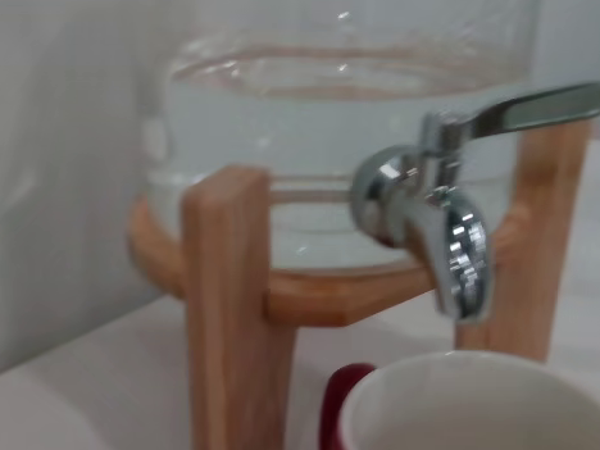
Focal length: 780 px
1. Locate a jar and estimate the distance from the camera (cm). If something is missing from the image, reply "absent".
(336, 157), 25.1 cm
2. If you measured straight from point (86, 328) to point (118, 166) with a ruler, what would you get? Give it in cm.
Around 9.2 cm.
